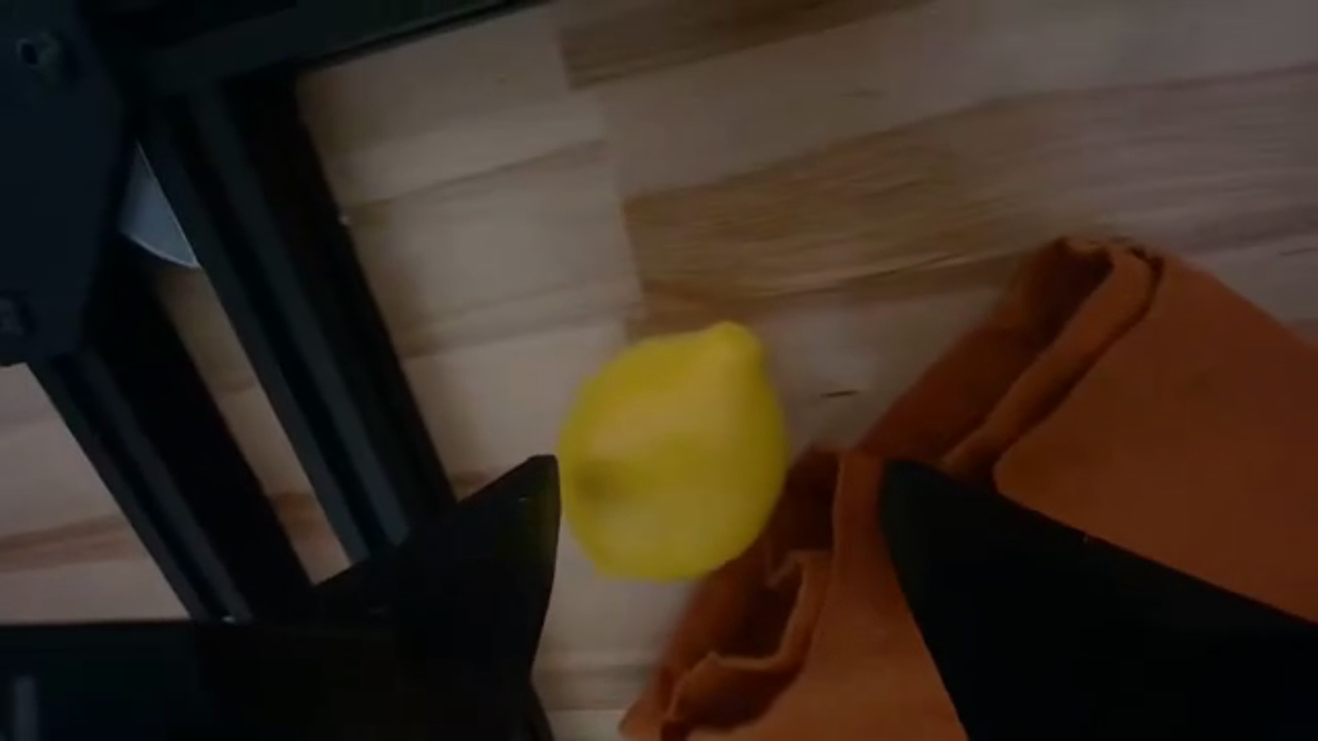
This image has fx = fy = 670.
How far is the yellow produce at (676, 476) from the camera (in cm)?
12.5
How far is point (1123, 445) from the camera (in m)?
0.117
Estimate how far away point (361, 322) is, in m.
0.140
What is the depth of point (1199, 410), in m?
0.114
